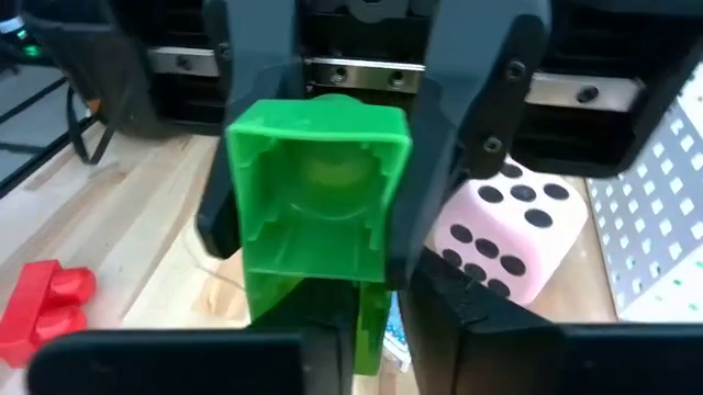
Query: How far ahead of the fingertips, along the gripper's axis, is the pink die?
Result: Approx. 11.4 cm
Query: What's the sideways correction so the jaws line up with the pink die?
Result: Right by 9.4 cm
